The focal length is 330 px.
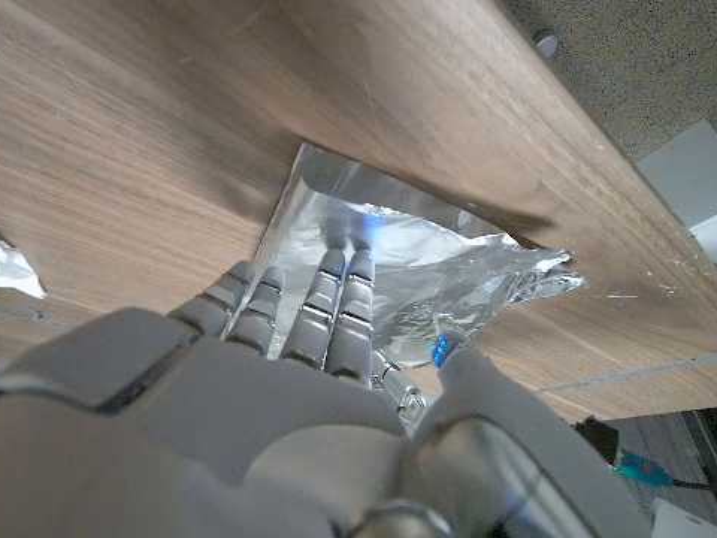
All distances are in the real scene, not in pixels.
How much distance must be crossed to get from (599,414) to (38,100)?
2.559 feet

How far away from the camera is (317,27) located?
13.8 cm

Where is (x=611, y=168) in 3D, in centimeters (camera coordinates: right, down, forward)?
(13.5, -5.0, 20.0)

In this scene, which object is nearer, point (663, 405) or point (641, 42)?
point (663, 405)

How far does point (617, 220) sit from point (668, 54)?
115.0 cm

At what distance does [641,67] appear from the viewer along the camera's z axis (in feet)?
3.416

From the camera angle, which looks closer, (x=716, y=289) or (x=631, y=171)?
(x=631, y=171)

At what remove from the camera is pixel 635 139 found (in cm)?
121.6

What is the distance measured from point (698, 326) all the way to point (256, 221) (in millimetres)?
411

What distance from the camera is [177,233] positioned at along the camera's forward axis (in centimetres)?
23.5

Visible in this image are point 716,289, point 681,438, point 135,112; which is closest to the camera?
point 135,112

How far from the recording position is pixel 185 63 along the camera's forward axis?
0.478ft

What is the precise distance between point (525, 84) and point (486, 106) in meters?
0.017

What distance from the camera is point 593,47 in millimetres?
991

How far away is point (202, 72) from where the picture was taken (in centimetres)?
14.9

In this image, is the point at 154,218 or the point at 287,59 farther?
the point at 154,218

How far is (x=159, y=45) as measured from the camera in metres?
0.139

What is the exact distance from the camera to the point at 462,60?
15.2 cm

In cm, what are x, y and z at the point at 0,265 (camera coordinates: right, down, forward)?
(-28.6, -0.3, 23.4)

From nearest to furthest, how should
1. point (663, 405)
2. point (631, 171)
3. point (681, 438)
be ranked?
point (631, 171) < point (663, 405) < point (681, 438)

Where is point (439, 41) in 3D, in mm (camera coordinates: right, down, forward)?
(32, -87, 146)

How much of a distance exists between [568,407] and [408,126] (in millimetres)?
570

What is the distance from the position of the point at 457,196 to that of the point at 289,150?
10.4 centimetres
